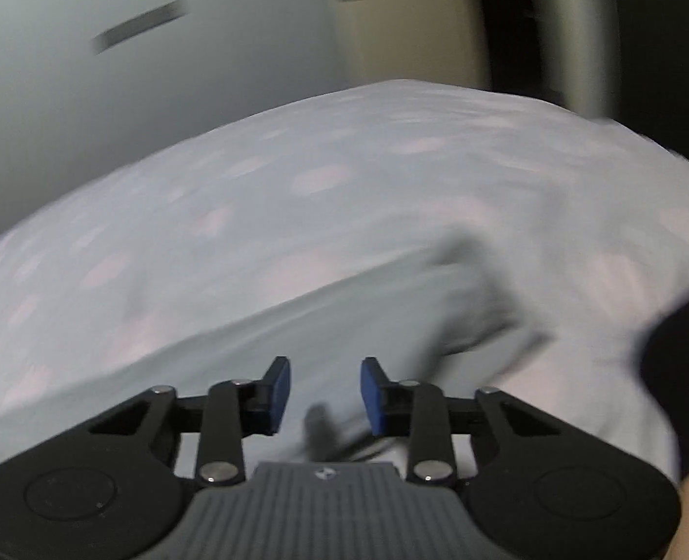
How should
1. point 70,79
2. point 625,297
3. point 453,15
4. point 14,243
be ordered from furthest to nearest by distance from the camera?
point 453,15 > point 70,79 > point 14,243 > point 625,297

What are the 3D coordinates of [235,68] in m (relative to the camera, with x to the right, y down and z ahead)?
(-0.474, -0.951, 1.396)

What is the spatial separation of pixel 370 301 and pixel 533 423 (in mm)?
184

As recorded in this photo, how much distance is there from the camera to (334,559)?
0.038 meters

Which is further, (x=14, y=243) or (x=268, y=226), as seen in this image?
(x=14, y=243)

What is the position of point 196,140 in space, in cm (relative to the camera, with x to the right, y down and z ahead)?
(-38.2, -36.5, 85.3)

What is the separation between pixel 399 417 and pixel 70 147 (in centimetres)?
188.4

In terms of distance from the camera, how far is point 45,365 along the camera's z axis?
26.1 cm

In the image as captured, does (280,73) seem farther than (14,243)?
Yes

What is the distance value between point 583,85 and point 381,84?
98.7 cm

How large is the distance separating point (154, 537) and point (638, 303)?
0.289m

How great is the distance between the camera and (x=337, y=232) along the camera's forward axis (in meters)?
0.337

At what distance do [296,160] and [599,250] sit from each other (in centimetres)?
42.1

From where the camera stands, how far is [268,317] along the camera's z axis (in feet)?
0.864

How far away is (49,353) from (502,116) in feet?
2.348

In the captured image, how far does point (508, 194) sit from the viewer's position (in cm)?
33.7

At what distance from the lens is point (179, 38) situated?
1.251 m

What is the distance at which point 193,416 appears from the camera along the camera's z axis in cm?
8.6

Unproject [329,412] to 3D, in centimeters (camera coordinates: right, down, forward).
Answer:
(-0.7, 6.6, 17.5)

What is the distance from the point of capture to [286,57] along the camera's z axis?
143.6 centimetres

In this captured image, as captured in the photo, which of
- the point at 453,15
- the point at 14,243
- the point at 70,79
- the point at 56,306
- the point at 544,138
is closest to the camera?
the point at 56,306

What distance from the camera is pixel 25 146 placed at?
3.849 feet
